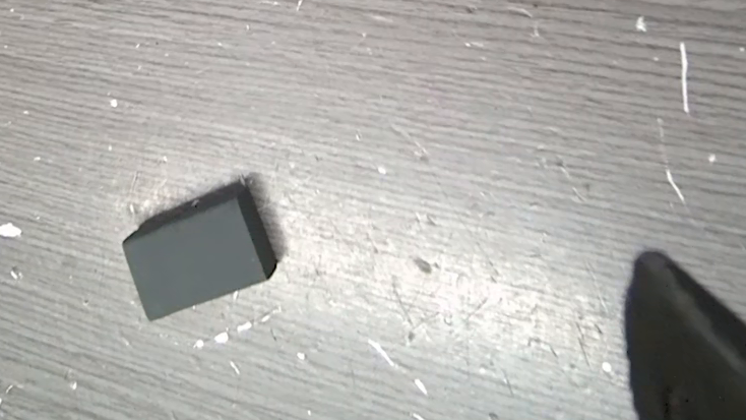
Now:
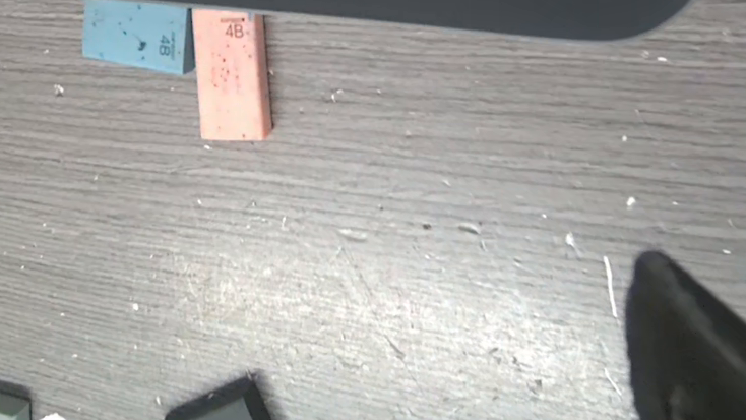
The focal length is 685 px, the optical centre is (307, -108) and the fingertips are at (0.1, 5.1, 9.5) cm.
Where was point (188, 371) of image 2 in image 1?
[171, 175]
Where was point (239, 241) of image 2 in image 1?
[243, 28]
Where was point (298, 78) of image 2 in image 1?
out of view
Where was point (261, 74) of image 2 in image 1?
out of view
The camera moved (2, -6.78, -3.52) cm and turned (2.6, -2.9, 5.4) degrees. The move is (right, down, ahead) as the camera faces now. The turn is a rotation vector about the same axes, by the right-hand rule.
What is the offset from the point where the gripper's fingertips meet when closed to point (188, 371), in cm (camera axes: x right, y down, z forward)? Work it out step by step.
Match in image 1: (171, 175)
Lens distortion: small, but non-square pixels can throw off triangulation
Estimated depth ~ 25.5 cm
Right of the camera ~ -4.4 cm
Down from the camera ~ 16.6 cm
From the fingertips = (right, down, depth) - fingertips = (-4.4, 16.6, 25.5) - (0.1, 5.1, 9.5) = (-4.5, 11.5, 16.0) cm
Between the fingers? no
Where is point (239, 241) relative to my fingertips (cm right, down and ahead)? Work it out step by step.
Match in image 1: (243, 28)
Lens distortion: small, but non-square pixels can throw off triangulation
Estimated depth ~ 24.8 cm
Right of the camera ~ -2.5 cm
Down from the camera ~ 11.8 cm
From the fingertips = (right, down, depth) - fingertips = (-2.5, 11.8, 24.8) - (0.1, 5.1, 9.5) = (-2.6, 6.7, 15.3) cm
Between the fingers? no
